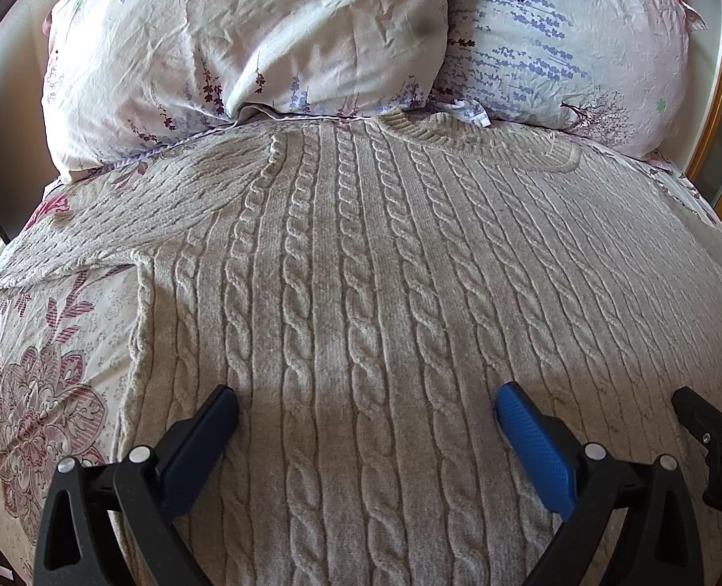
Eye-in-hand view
I need the actual distance from the spot at (x=399, y=441) to the spot at (x=200, y=343), not the on-screen one.
(1) 9 centimetres
(2) 29 centimetres
(3) 16 centimetres
-> (1) 9 centimetres
What's the camera depth reading for the spot at (x=200, y=343)?
(1) 12 centimetres
(2) 6 centimetres
-> (1) 12 centimetres
Now find how far the spot at (x=379, y=341) is from the spot at (x=495, y=430).
(1) 6 centimetres
(2) 3 centimetres
(3) 1 centimetre
(4) 2 centimetres
-> (1) 6 centimetres
